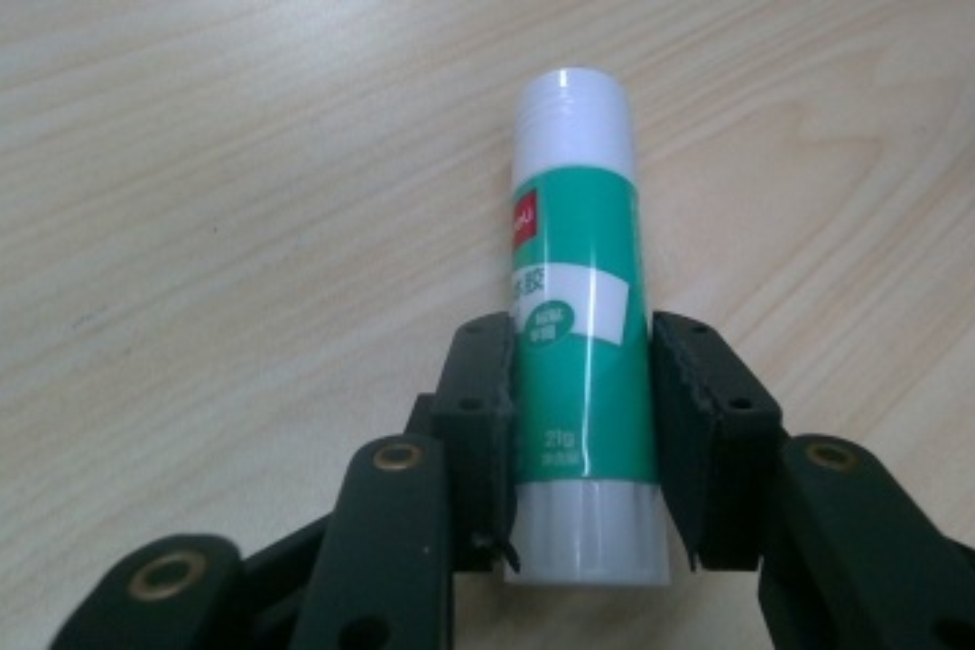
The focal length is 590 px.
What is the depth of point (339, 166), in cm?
13.4
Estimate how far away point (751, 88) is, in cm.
15.9
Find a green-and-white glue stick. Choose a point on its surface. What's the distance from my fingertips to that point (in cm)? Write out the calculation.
Where the fingertips would meet: at (578, 358), depth ≈ 11.2 cm
Green-and-white glue stick: at (586, 534), depth ≈ 7.9 cm
Ahead = object depth - fingertip depth = 7.9 - 11.2 = -3.3 cm
Right of the fingertips ≈ -0.2 cm
Down from the fingertips ≈ 2.2 cm
Distance = √(ahead² + right² + down²) = √((-3.3)² + (-0.2)² + 2.2²) = 4.0 cm
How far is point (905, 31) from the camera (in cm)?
17.6
